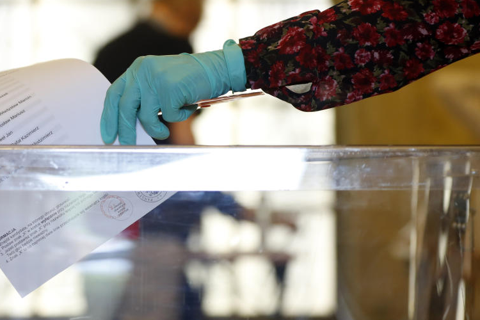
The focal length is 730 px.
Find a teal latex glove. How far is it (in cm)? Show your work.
Position in the image: (168, 91)
Edge pixels: (100, 121), (242, 56)
Apparent size = √((242 − 100)² + (121 − 56)²) = 156 px
Real size ≈ 19.6 cm
Distance = focal length × real size ÷ apparent size = 730 × 19.6 ÷ 156 = 91.7 cm
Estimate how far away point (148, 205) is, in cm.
74.6
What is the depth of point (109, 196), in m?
0.739
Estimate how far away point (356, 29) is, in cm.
90.6
